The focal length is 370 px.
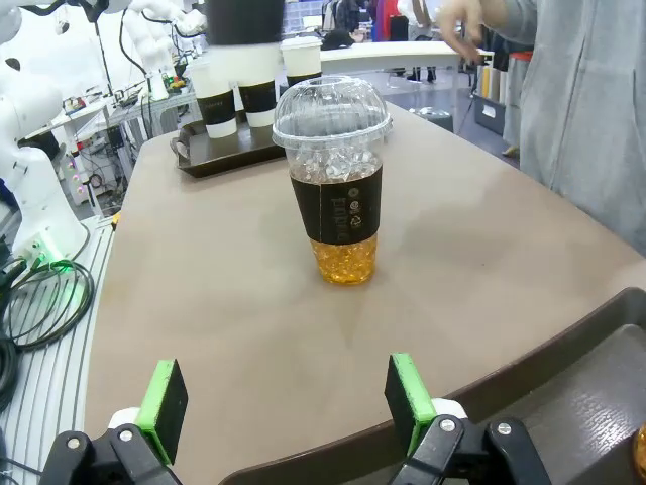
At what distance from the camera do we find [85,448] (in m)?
0.069

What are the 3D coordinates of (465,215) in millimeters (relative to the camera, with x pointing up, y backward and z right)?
(45, -413, 169)

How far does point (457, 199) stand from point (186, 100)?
2.070 m

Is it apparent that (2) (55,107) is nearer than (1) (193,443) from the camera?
No

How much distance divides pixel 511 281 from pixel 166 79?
2.472 meters

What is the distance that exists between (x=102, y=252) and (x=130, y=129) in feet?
5.909

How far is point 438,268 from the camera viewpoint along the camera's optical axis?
13.51 inches

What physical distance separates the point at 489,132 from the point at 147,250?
3507 millimetres

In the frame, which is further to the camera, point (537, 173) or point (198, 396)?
point (537, 173)

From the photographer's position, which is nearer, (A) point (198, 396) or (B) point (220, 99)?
(A) point (198, 396)

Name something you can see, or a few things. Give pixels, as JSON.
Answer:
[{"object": "clear dome-lidded cup", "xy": [333, 193]}]

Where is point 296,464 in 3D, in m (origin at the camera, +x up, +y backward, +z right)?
(-0.119, -0.182, -0.016)

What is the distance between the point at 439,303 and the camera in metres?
0.307

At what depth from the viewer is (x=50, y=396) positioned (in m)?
0.401

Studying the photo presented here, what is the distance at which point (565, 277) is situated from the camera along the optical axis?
0.311 m

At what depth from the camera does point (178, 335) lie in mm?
303

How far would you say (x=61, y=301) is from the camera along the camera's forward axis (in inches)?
22.31

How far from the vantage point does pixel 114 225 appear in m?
0.730
